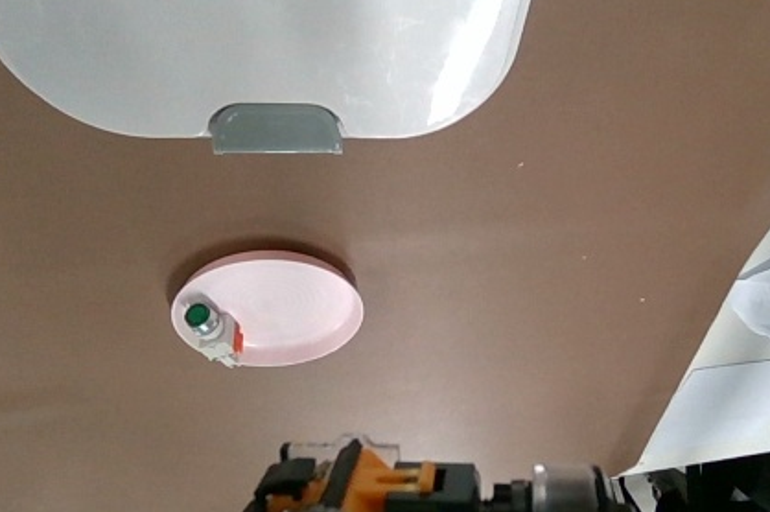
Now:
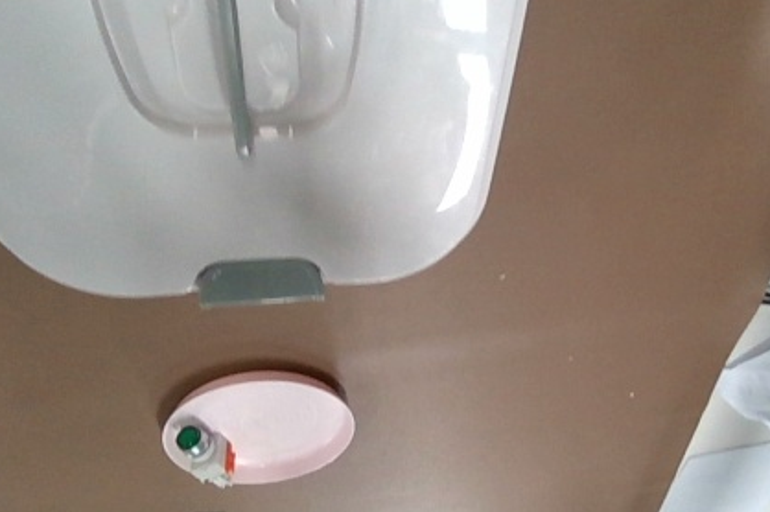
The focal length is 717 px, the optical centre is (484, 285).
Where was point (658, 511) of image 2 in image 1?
[657, 423]
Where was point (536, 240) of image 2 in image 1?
[559, 126]
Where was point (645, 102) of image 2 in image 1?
out of view
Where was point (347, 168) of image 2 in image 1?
[372, 3]
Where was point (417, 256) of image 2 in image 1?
[439, 112]
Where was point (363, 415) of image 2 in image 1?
[372, 303]
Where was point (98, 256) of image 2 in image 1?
[108, 88]
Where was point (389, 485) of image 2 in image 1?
[395, 377]
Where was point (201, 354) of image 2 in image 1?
[211, 228]
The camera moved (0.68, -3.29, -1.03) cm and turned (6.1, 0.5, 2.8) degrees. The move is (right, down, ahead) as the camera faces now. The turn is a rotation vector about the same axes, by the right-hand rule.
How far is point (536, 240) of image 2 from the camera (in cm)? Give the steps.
Same point in image 1: (559, 126)
Lens distortion: small
Without the rotation = (559, 126) rotated by (-6.1, -0.5, -2.8) degrees = (546, 201)
Parallax in y = 201 - 240 = -39 px
Pixels from centre = 201 - 285 = -84 px
Depth = (focal length · move down - pixels from centre · move ahead) / parallax = (717 · (-3.29) - (-84) · (-1.03)) / (-39) = (-2358.93 - 86.52) / (-39) = -2445.45 / (-39) = 62.7 cm
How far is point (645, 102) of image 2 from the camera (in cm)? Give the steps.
Same point in image 1: out of view, so can't triangulate
Estimated depth ≈ 54.2 cm
